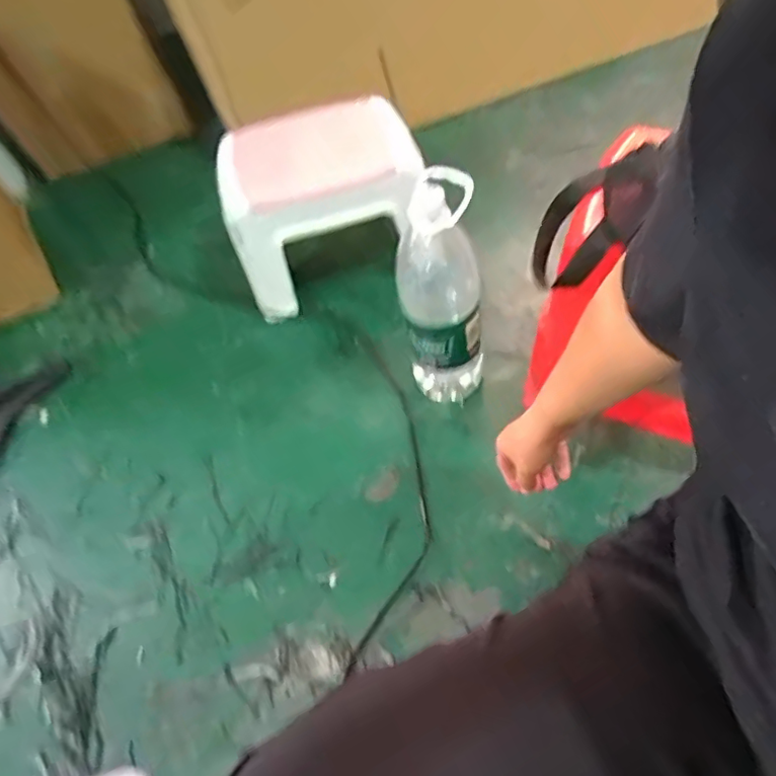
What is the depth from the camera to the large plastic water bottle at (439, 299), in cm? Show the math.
Edge pixels: (436, 166), (440, 404)
Real size across the view ≈ 30.5 cm
Size in pixels = √((440 - 436)² + (404 - 166)²) = 238 px
Focal length ≈ 580 px
Distance from the camera = focal length × real size / size in pixels = 580 × 30.5 / 238 = 74.3 cm
